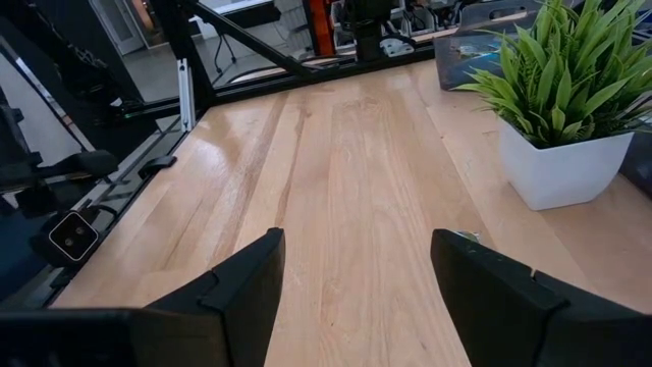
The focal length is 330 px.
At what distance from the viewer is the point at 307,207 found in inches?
14.09

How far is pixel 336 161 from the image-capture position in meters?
0.420

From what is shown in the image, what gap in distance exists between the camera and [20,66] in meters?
2.039

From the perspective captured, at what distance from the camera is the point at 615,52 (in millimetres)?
207

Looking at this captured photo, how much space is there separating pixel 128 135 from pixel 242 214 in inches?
117.63

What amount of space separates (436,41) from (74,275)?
545 millimetres

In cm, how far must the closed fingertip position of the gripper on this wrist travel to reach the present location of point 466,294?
3.6

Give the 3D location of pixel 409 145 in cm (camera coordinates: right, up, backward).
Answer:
(10.1, 5.0, -41.1)

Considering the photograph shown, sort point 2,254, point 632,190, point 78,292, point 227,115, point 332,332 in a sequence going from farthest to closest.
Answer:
point 2,254 > point 227,115 > point 78,292 > point 632,190 > point 332,332

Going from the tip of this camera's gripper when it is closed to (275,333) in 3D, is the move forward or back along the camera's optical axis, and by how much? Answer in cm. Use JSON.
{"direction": "forward", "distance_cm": 13.5}

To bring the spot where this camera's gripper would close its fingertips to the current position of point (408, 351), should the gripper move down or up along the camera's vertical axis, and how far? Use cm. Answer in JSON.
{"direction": "down", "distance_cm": 8.8}

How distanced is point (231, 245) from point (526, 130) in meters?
0.281

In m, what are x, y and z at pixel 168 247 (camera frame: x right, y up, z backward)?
(-0.172, -0.067, -0.357)

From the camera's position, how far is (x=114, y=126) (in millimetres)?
760

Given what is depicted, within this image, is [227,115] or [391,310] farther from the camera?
[227,115]

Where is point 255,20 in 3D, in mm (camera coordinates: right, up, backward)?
(-810, 1845, -3693)

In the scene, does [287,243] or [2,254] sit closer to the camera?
[287,243]

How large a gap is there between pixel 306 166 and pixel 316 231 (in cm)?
12.5

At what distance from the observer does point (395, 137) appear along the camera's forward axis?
43.5cm

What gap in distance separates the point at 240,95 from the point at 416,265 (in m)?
0.567

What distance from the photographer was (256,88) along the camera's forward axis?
69.3 cm

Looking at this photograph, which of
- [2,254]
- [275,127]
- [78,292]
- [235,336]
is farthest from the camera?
[2,254]

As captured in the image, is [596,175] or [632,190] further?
[632,190]

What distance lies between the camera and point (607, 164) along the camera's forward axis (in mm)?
242

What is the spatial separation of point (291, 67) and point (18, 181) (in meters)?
0.473

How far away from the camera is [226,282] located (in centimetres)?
6.8

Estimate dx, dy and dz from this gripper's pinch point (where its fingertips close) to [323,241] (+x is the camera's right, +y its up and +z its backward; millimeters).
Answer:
(-14, -34, -203)
